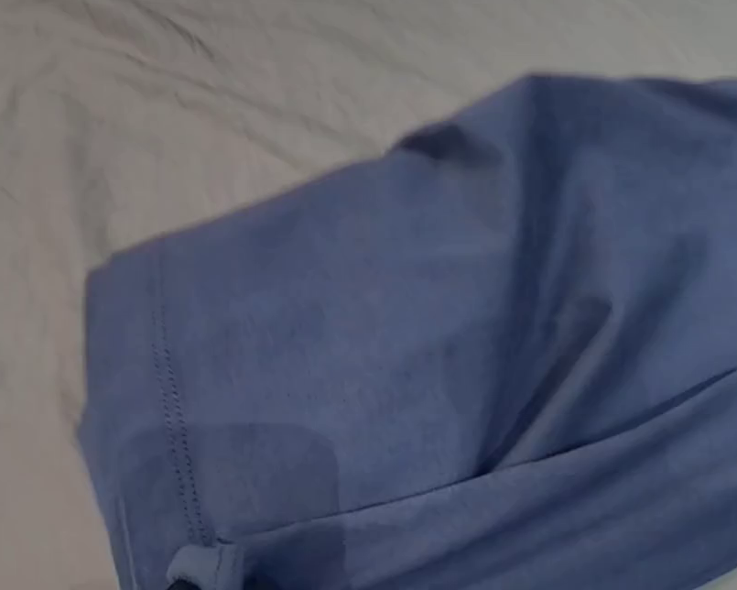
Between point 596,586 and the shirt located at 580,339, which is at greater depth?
the shirt located at 580,339
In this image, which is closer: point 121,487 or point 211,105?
point 121,487
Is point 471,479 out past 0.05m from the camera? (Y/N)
Y
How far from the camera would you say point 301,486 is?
0.119m
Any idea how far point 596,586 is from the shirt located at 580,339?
0.068m
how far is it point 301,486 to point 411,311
0.053m
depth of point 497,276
0.144m
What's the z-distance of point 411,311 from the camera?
0.138m
